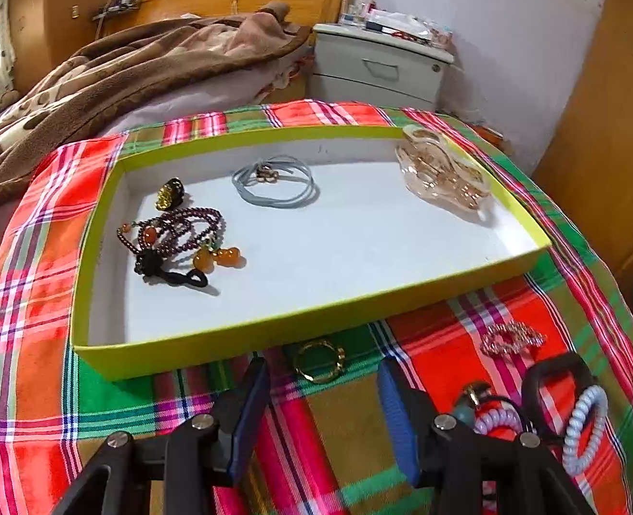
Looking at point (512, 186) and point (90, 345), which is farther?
point (512, 186)

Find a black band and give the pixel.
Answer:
(555,375)

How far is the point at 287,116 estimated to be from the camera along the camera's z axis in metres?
0.292

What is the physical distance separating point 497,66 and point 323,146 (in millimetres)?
1249

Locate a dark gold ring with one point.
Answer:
(168, 194)

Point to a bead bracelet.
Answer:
[177,237]

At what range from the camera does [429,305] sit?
154 mm

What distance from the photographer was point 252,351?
0.122 metres

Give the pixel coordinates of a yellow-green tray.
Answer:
[307,316]

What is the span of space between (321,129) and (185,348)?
0.186 meters

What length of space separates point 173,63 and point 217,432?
24.91 inches

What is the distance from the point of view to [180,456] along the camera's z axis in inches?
2.21

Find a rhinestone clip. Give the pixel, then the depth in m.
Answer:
[512,337], 0.142 m

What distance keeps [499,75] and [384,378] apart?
4.552 ft

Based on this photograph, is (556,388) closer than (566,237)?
Yes

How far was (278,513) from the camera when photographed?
81 mm

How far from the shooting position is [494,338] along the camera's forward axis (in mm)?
142

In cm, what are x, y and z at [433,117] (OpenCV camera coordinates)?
(16.6, -20.6, 37.1)

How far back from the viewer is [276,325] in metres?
0.108

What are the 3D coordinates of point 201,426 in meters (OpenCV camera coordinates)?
(-0.033, 0.046, 0.068)

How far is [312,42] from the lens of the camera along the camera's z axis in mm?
733

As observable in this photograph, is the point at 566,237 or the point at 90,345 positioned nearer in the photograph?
the point at 90,345
